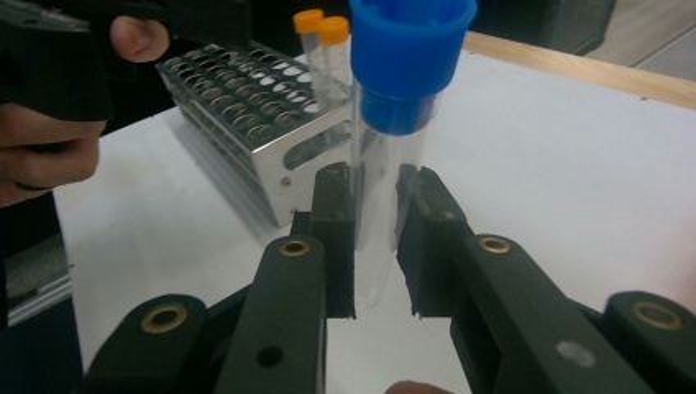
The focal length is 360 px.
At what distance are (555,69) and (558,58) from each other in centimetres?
3.5

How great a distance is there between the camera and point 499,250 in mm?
72

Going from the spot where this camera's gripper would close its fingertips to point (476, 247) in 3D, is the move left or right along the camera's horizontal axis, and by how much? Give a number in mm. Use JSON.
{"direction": "right", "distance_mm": 17}

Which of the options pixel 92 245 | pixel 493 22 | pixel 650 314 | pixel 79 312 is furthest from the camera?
pixel 493 22

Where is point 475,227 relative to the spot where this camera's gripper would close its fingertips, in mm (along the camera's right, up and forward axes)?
(83, -16, 144)

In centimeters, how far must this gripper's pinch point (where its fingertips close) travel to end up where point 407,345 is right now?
12.1

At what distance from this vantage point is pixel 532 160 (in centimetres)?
29.9

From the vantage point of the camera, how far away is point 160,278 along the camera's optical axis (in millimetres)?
262

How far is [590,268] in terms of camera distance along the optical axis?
0.220m

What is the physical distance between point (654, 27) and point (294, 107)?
2.583 metres

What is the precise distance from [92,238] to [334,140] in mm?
224

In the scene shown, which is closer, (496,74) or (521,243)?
(521,243)

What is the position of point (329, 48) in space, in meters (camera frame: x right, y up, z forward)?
(-0.013, 0.101, 0.243)

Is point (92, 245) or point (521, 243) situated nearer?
point (521, 243)

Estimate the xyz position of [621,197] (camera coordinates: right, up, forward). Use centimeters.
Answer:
(19.8, -0.1, 25.6)

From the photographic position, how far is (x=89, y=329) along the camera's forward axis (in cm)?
23.8

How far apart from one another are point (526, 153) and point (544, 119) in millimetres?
59

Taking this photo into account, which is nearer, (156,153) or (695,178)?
(695,178)

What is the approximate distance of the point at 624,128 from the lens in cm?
31.1

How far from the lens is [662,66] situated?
1650 millimetres

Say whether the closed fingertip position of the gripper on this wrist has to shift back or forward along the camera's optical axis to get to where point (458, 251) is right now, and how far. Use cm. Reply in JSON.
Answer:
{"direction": "back", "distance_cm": 3.6}

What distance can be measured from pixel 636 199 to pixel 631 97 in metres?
0.149

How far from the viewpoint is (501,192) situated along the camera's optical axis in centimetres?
27.6

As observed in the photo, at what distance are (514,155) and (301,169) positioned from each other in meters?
0.184

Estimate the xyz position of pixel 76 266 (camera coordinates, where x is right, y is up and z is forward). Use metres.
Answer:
(-0.216, -0.056, 0.282)

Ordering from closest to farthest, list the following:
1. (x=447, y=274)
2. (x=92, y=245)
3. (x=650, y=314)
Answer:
(x=650, y=314), (x=447, y=274), (x=92, y=245)

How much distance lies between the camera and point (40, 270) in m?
1.117
